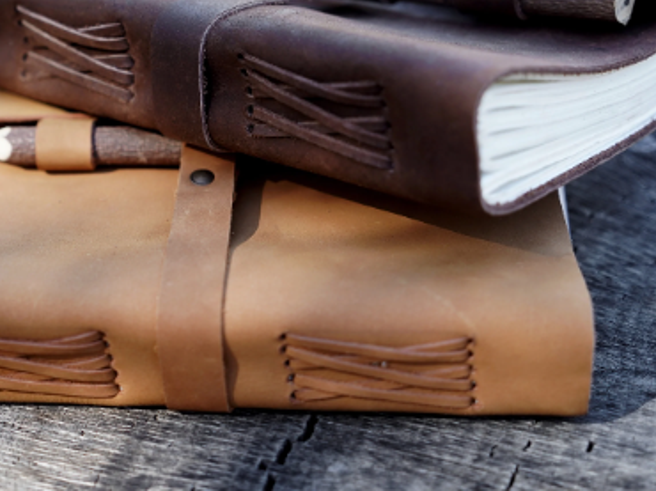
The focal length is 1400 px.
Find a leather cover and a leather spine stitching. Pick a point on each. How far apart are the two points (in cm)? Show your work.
Leather cover: pixel (265, 318), depth ≈ 31.1 cm
Leather spine stitching: pixel (382, 371), depth ≈ 31.2 cm
Offset in the image plane ≈ 2.9 cm
Depth offset = 31.2 - 31.1 = 0.1 cm
Distance = √(offset in the image plane² + depth offset²) = √(2.9² + 0.1²) = 2.9 cm
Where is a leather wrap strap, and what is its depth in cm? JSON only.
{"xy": [195, 286], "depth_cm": 31.6}
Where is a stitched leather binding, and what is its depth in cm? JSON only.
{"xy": [25, 366], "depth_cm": 32.6}
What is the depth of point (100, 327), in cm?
31.9
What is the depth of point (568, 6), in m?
0.347
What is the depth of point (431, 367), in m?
0.312
